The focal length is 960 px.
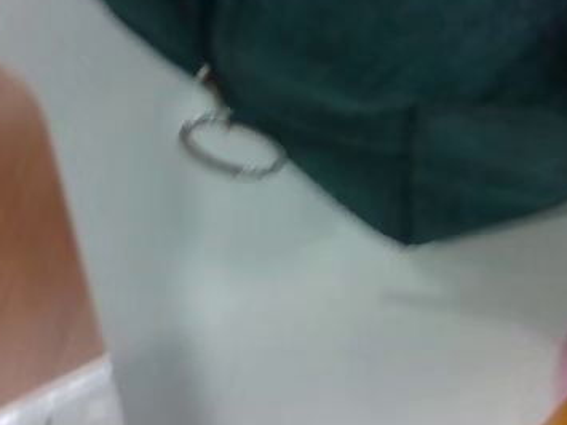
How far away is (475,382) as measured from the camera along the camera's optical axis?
1.045 feet

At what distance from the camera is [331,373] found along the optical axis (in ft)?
1.105

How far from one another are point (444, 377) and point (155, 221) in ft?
0.419

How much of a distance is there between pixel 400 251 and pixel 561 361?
6.7 cm

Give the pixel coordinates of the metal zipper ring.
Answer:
(229, 146)

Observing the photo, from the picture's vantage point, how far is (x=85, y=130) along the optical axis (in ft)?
1.304

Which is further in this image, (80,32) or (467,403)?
(80,32)

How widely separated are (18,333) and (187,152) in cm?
94.5

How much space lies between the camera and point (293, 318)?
1.138ft

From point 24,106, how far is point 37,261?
0.230 meters

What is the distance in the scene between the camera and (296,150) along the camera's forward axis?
0.284 meters

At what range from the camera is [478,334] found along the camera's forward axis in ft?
1.056

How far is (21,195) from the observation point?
51.65 inches

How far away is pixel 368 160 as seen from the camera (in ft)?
0.898

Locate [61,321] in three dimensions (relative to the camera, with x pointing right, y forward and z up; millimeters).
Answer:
(-280, 1236, -138)

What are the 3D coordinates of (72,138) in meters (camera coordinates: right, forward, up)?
(-0.086, 0.399, 0.030)

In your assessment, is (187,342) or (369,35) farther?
(187,342)

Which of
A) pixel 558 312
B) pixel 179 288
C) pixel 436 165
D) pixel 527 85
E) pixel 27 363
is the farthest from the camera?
pixel 27 363
